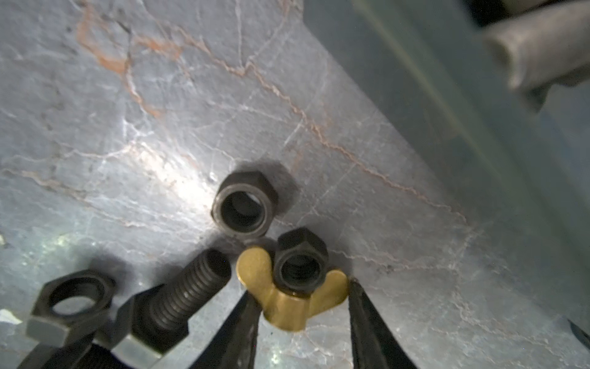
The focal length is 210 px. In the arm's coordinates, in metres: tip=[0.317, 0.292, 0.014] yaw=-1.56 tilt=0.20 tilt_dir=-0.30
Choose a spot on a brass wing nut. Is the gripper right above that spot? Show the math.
Brass wing nut: at (287, 308)
Going straight down, the gripper lands at: (309, 299)
Error right in the image ≈ -0.010 m
Error up in the image ≈ 0.005 m (as if seen from straight overhead; perspective puts the point's pixel below the landing spot)
Image right, in the arm's axes = (cos(yaw), sin(yaw)) = (cos(-1.56), sin(-1.56)) = (0.011, -1.000)
Image up, in the arm's axes = (-sin(yaw), cos(yaw)) = (1.000, 0.011)
Move = error right · image right + error up · image up = -0.010 · (0.011, -1.000) + 0.005 · (1.000, 0.011) = (0.005, 0.010) m
New position = tip + move = (0.317, 0.292) + (0.005, 0.010) = (0.322, 0.302) m
Distance to move = √(0.005² + 0.010²) = 0.011 m
Lined up (within 0.02 m)? 0.011 < 0.02, so yes
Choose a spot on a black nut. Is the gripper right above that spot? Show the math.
Black nut: at (300, 268)
Going straight down, the gripper lands at: (309, 299)
Error right in the image ≈ -0.005 m
Error up in the image ≈ 0.017 m
Image right, in the arm's axes = (cos(yaw), sin(yaw)) = (cos(-1.56), sin(-1.56)) = (0.011, -1.000)
Image up, in the arm's axes = (-sin(yaw), cos(yaw)) = (1.000, 0.011)
Move = error right · image right + error up · image up = -0.005 · (0.011, -1.000) + 0.017 · (1.000, 0.011) = (0.017, 0.005) m
New position = tip + move = (0.317, 0.292) + (0.017, 0.005) = (0.334, 0.297) m
Distance to move = √(0.017² + 0.005²) = 0.018 m
Lined up (within 0.02 m)? 0.018 < 0.02, so yes
